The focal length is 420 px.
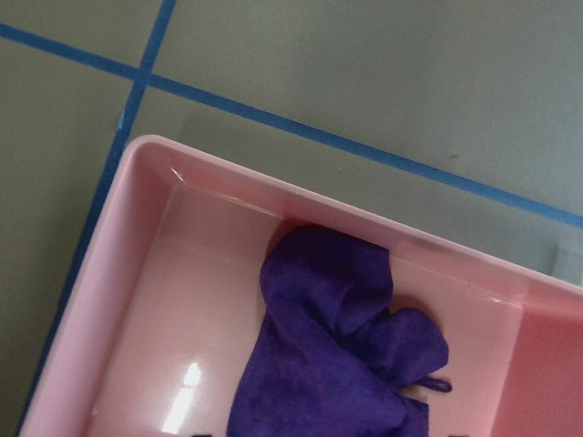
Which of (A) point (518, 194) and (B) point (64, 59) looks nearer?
(B) point (64, 59)

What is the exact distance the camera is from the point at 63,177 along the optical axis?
0.32 meters

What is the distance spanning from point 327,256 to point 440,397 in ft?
0.51

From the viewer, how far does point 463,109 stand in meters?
0.36

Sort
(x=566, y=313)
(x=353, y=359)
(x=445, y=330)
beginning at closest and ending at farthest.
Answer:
(x=353, y=359), (x=566, y=313), (x=445, y=330)

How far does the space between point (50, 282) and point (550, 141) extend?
425 mm

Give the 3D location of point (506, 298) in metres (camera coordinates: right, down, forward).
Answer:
(0.178, 0.067, 0.350)

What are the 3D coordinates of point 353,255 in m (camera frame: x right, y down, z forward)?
(0.045, 0.028, 0.308)

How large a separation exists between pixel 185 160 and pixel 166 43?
0.462 feet

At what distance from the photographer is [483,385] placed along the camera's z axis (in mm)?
343

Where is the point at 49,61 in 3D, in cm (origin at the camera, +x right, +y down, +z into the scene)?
(-18.7, -12.0, 32.2)

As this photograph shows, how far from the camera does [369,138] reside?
0.35 m

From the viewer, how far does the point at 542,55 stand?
14.61 inches

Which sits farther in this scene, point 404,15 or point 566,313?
point 404,15

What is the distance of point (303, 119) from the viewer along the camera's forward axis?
0.34 m

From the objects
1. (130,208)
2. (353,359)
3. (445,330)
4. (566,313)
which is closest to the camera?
(130,208)

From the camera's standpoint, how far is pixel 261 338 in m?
0.32

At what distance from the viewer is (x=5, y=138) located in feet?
1.04

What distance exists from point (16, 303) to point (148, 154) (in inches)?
6.83

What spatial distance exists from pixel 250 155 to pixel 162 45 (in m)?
0.11

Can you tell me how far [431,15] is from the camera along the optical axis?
1.184ft

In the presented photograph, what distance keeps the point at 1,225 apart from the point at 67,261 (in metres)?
0.06

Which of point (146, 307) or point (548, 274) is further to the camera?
point (548, 274)
